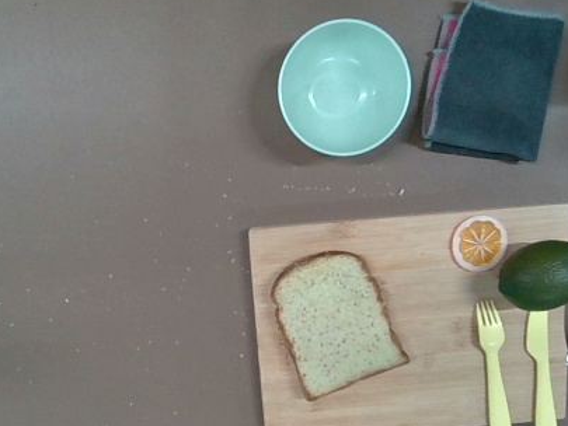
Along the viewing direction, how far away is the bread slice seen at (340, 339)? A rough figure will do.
22 in.
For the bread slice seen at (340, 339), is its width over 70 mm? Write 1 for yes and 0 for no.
1
